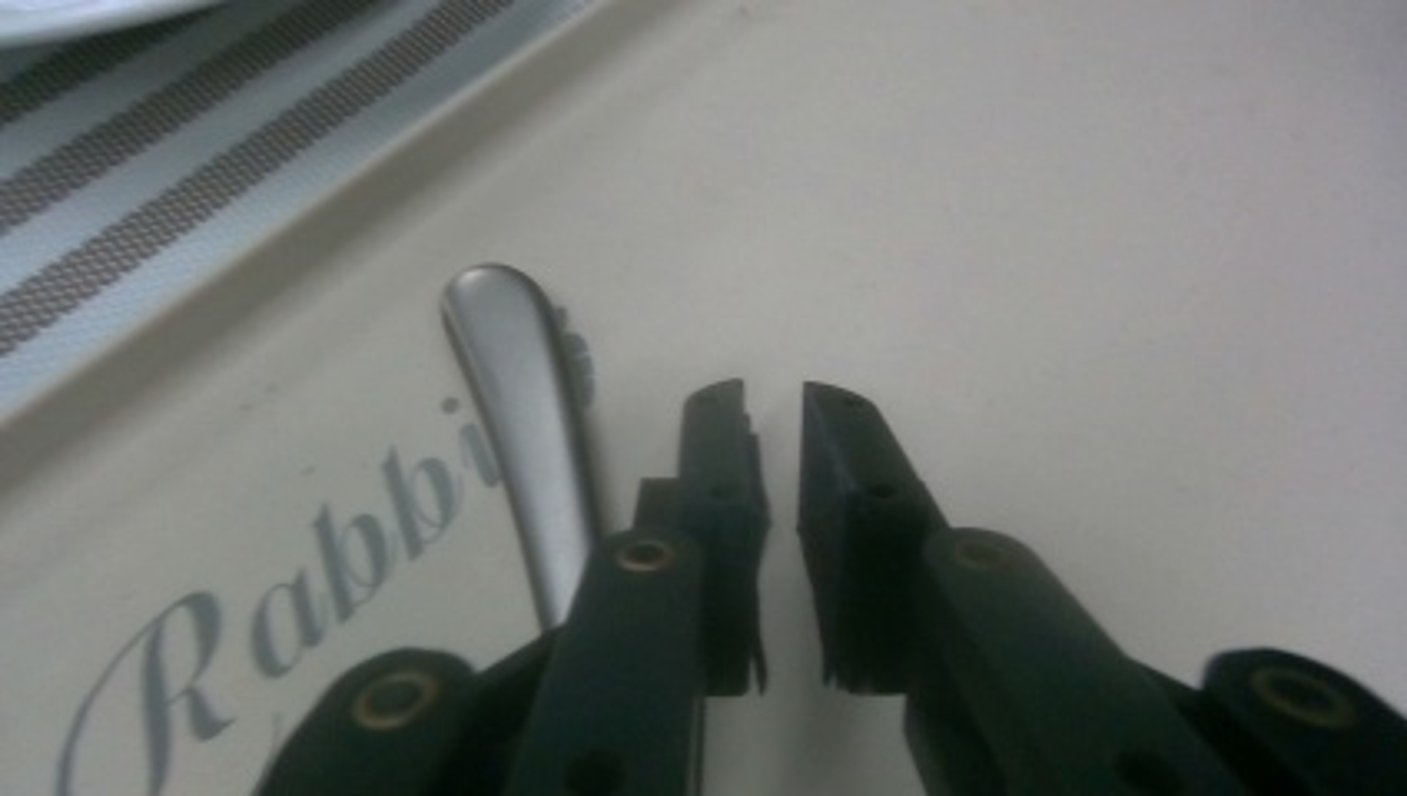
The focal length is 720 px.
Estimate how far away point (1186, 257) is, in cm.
14.5
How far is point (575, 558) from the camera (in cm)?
11.3
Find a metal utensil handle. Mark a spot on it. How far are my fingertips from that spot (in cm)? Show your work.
Where the fingertips would meet: pixel (765, 446), depth ≈ 11.4 cm
Metal utensil handle: pixel (516, 426), depth ≈ 12.2 cm
Forward = object depth - fingertip depth = 12.2 - 11.4 = 0.8 cm
Right of the fingertips ≈ -4.1 cm
Down from the fingertips ≈ -0.3 cm
Straight-line distance = √(forward² + right² + down²) = √(0.8² + (-4.1)² + (-0.3)²) = 4.2 cm
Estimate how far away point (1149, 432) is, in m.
0.131
